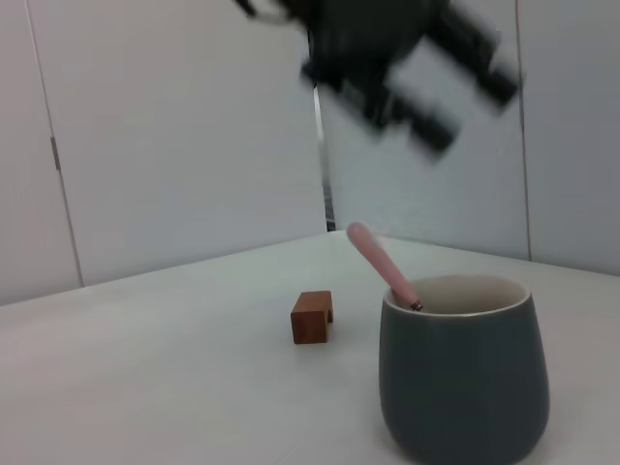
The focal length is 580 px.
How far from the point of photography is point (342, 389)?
0.43 metres

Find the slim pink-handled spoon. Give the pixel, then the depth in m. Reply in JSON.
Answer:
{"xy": [381, 263], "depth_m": 0.346}

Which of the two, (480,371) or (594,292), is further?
(594,292)

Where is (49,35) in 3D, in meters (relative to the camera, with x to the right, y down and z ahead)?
(-0.355, -0.264, 0.788)

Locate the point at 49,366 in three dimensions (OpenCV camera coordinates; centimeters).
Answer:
(-24.1, 12.1, 53.6)

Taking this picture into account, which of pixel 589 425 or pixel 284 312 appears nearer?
pixel 589 425

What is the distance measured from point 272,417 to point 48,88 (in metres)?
0.61

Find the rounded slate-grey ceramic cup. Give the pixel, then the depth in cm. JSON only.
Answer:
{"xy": [463, 373], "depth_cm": 29.4}

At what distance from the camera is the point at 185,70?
87.8 centimetres

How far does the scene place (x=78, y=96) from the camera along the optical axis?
815 millimetres

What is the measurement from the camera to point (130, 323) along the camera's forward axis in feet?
2.11

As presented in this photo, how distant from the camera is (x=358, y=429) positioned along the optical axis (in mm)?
370

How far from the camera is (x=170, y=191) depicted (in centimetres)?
89.1

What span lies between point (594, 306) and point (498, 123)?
0.26 m

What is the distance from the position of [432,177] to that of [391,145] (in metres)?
0.09

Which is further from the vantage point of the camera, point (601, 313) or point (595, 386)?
point (601, 313)

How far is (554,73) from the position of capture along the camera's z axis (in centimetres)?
62.5

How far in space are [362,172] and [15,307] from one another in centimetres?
53.5

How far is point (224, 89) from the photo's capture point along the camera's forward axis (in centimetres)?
90.9
